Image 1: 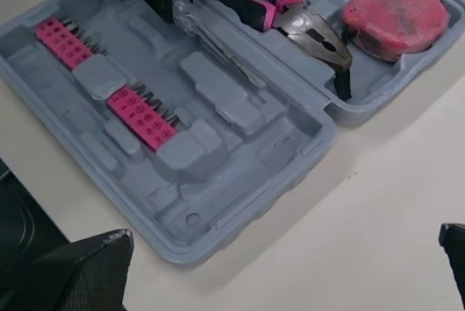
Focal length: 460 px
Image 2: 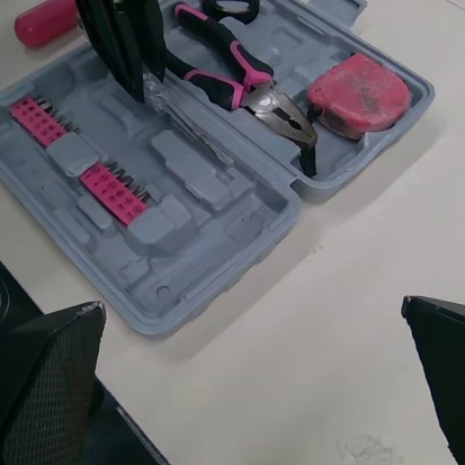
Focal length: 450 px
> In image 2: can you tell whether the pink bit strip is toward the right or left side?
Left
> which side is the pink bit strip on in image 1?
Left
